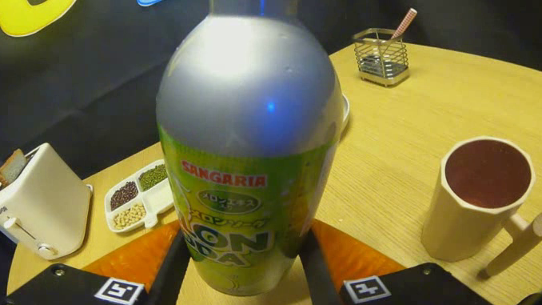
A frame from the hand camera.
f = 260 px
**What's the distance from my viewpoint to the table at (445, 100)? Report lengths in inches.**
15.3

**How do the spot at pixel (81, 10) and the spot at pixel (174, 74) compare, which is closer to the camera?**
spot at pixel (174, 74)

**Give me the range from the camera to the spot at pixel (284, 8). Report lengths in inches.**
2.7

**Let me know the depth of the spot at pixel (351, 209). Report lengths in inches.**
11.6

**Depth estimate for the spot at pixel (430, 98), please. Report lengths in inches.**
15.9

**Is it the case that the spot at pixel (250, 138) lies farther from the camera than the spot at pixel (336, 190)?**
No

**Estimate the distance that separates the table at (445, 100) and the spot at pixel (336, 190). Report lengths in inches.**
11.2

